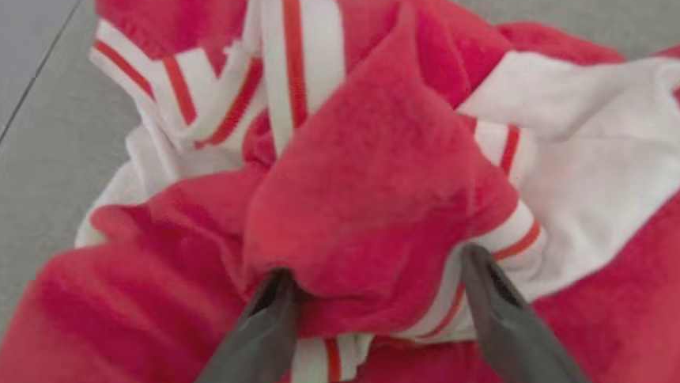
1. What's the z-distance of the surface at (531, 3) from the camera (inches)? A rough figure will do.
7 in
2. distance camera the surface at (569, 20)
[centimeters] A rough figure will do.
17 cm
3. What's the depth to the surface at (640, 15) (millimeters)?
164 mm
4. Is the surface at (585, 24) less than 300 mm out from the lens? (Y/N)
Y
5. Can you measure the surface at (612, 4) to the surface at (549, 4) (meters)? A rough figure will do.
0.03 m
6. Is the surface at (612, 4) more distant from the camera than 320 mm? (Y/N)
N
